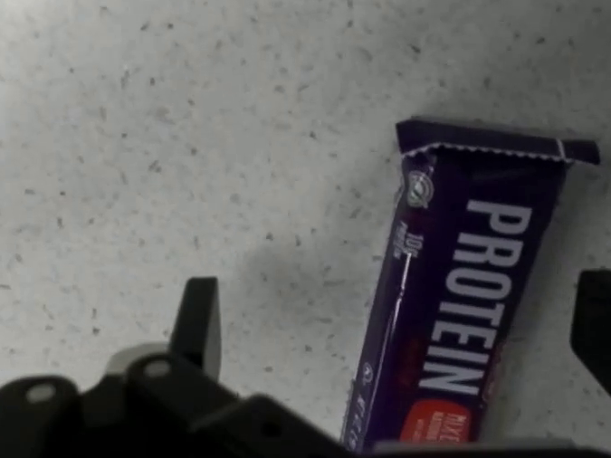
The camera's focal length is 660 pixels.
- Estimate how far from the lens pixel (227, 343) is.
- around 20.4 centimetres
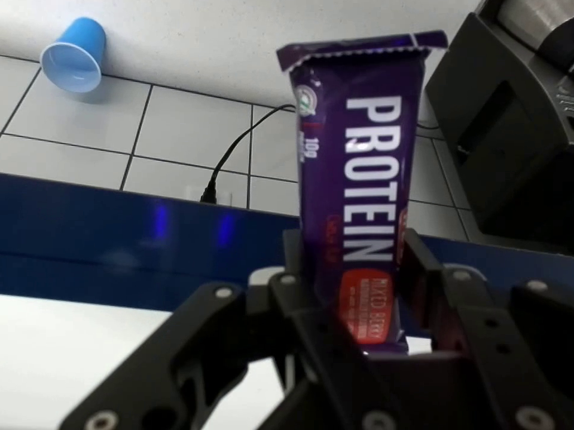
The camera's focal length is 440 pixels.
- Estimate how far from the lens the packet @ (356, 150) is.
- around 12.7 centimetres
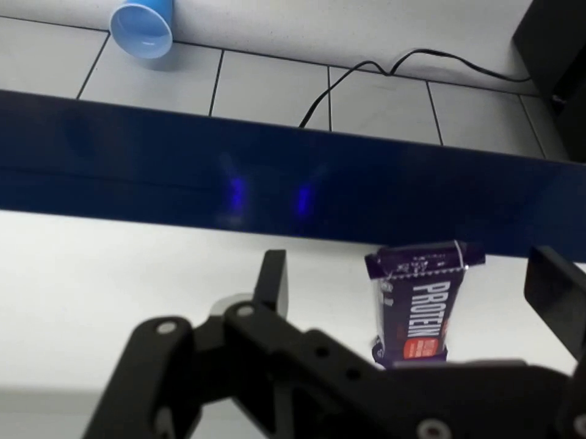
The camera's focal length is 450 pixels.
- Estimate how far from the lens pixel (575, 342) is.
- around 12.3 centimetres
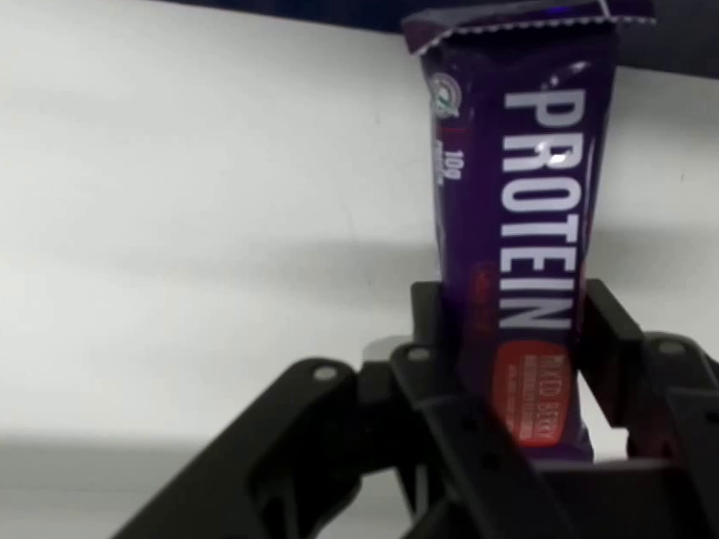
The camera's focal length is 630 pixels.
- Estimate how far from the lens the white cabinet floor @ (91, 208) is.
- around 18.4 centimetres
